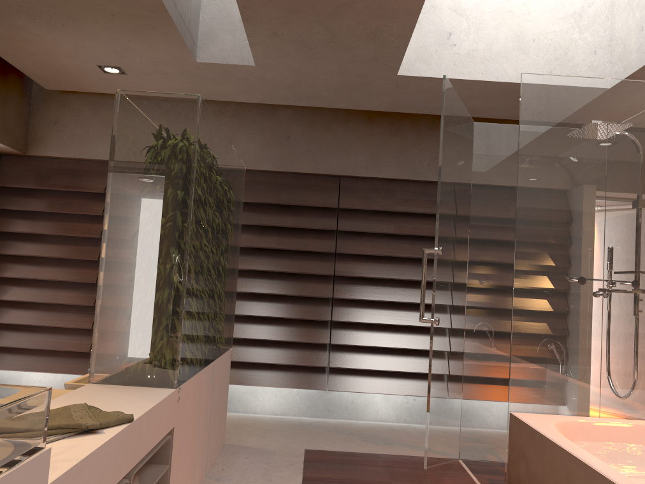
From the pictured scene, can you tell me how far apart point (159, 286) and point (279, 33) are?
1774 millimetres

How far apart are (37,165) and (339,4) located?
325 centimetres

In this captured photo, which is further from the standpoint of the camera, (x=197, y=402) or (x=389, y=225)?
(x=389, y=225)

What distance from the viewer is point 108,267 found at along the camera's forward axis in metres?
2.28

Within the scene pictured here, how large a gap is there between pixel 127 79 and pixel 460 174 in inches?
102

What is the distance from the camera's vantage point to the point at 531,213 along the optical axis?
2.83 metres

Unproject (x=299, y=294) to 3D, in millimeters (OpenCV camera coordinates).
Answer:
(-187, 438, 4683)

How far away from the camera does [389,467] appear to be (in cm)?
336

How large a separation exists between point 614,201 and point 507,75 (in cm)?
137

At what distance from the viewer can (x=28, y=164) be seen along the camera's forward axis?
4864 mm

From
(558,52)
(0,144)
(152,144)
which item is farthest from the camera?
(0,144)

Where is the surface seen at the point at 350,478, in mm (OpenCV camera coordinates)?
(157, 1306, 3121)

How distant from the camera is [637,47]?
11.5 feet

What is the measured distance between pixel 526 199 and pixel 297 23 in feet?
5.14

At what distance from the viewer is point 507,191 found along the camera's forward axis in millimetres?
3737

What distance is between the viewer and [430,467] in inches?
115

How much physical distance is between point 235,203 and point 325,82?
123 cm

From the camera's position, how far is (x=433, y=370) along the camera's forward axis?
2916mm

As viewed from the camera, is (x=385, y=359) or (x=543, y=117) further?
(x=385, y=359)

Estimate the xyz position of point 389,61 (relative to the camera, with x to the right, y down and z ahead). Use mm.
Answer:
(425, -1151, 3606)

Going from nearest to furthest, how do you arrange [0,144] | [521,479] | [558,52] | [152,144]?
[152,144]
[521,479]
[558,52]
[0,144]

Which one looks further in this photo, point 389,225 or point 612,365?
point 389,225

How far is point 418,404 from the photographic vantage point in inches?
189
